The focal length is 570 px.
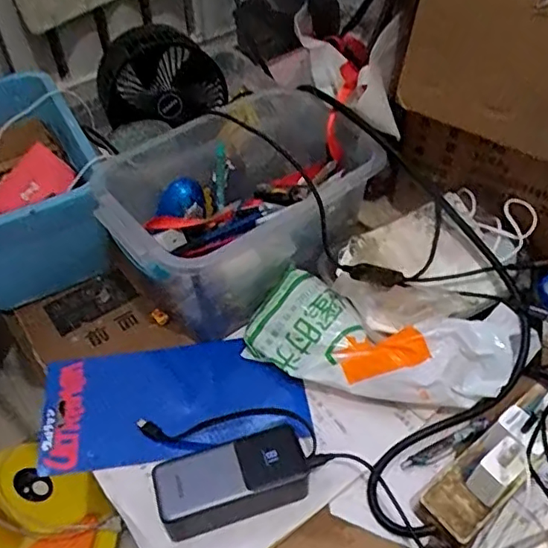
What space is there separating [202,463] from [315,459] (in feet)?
0.329

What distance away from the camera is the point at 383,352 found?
0.551m

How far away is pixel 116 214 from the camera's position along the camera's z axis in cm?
55.6

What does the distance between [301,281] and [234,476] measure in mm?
214

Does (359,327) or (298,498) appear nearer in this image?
(298,498)

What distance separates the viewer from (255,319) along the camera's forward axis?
1.999ft

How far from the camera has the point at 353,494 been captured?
51.1 cm

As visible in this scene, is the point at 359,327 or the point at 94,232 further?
the point at 94,232

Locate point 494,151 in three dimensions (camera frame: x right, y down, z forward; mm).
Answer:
(242, -134, 628)

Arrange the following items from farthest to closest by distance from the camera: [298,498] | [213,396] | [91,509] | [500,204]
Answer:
1. [91,509]
2. [500,204]
3. [213,396]
4. [298,498]

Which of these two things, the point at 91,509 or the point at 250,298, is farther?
the point at 91,509

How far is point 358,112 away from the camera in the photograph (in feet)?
2.003

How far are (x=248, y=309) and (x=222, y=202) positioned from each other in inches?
6.18

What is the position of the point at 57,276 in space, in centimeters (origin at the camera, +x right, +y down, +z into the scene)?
(-28.6, 0.3, 75.7)

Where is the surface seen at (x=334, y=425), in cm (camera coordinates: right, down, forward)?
(5.9, 14.7, 55.7)

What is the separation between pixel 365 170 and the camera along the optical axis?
602mm

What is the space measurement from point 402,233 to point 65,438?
16.17 inches

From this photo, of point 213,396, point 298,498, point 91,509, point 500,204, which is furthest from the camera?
point 91,509

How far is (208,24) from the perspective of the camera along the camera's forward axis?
1.248 meters

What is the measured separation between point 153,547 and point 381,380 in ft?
0.830

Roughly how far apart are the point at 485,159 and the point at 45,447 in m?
0.549

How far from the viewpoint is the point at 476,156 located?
0.642 meters

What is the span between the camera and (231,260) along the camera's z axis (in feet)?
1.827
